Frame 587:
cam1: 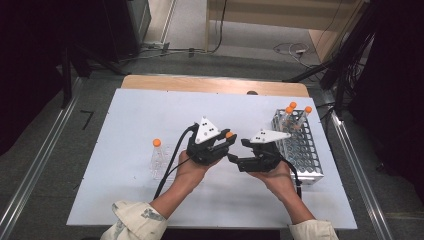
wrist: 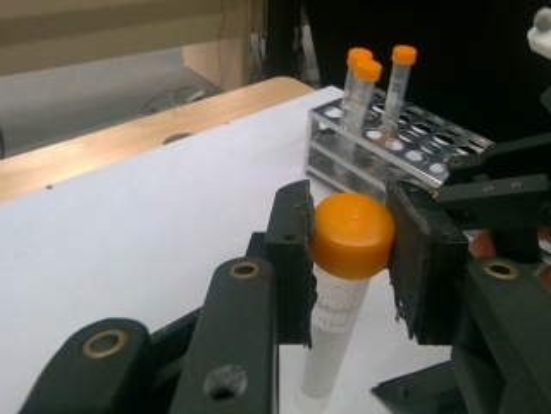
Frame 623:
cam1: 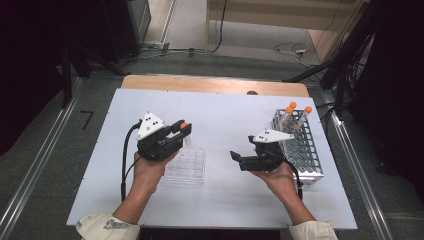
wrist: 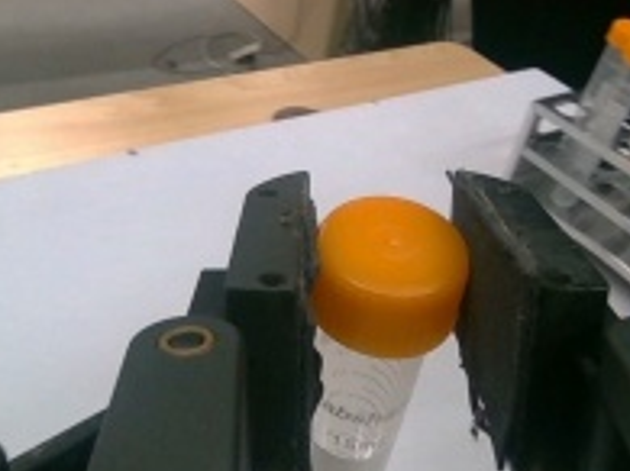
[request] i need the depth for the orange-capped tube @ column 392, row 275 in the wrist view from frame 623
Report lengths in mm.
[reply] It's about 96 millimetres away.
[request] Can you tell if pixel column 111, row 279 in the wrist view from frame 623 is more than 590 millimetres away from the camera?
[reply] no
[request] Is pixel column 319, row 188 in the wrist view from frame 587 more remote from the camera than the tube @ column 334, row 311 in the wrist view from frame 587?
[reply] yes
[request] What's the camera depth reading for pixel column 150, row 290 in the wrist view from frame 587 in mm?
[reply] Close to 283 millimetres.
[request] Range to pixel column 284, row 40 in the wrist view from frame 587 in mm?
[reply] Pixel column 284, row 40 in the wrist view from frame 587 sits about 1430 millimetres away.
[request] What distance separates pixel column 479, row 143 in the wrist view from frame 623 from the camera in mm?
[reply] Roughly 525 millimetres from the viewpoint.
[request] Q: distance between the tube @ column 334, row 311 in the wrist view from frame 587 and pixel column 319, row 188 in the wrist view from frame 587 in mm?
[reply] Looks like 277 millimetres.
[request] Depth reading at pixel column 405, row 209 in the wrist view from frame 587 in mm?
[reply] 88 millimetres.
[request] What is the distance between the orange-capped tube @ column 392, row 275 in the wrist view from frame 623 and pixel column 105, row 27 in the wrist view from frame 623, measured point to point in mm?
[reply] 2190 millimetres
